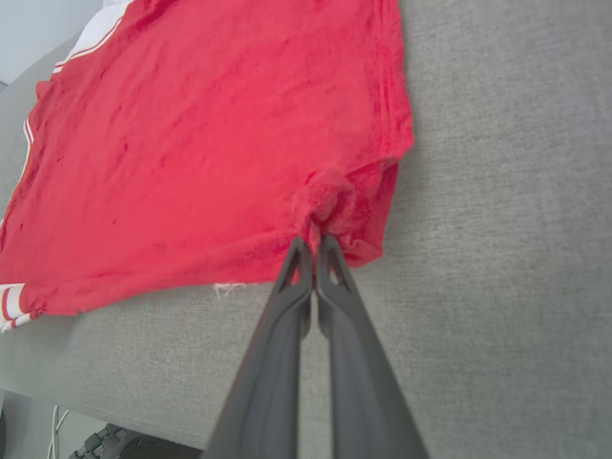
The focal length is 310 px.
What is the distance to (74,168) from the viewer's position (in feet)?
0.99

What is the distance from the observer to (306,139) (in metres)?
0.18

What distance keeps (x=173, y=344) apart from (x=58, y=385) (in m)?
0.15

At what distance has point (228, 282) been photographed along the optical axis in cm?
19.8

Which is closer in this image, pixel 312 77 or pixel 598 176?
pixel 598 176

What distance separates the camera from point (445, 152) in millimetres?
158

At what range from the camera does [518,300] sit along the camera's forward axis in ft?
0.45

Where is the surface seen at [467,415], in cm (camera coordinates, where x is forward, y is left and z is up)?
(13.7, -7.3, -8.4)

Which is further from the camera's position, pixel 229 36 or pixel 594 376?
pixel 229 36

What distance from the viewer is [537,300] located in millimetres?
133

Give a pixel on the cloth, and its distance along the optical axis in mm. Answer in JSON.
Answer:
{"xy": [190, 146], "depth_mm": 235}

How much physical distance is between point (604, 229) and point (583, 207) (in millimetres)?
12

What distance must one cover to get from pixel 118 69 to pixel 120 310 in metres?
0.24

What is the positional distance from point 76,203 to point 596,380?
381 millimetres

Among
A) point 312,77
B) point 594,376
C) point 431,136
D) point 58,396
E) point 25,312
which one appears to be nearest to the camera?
point 594,376

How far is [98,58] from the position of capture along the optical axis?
0.34 meters

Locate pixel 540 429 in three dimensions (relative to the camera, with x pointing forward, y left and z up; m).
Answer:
(0.125, -0.099, -0.084)

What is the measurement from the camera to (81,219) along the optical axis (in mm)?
276
